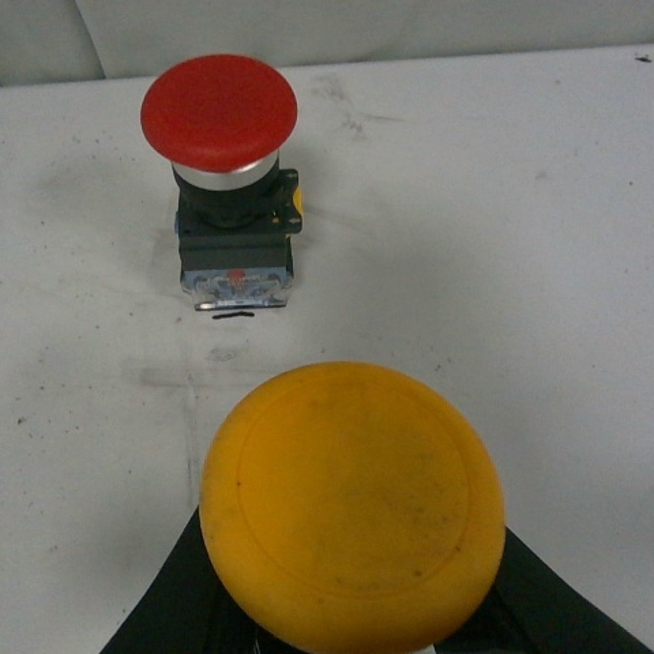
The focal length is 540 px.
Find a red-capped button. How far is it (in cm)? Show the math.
Position in the image: (218, 112)
Opposite edges: (141, 113), (296, 113)
Span in the image = 296 - 141 = 155 px
True span ≈ 3.7 cm
Depth = focal length × true span / span in the image = 540 × 3.7 / 155 = 12.9 cm
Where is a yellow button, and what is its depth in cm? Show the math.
Position in the image: (350, 510)
Opposite edges: (200, 508), (502, 508)
Span in the image = 502 - 200 = 302 px
True span ≈ 3.7 cm
Depth = focal length × true span / span in the image = 540 × 3.7 / 302 = 6.6 cm
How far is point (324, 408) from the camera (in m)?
0.071
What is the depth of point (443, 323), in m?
0.184
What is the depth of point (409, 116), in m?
0.231
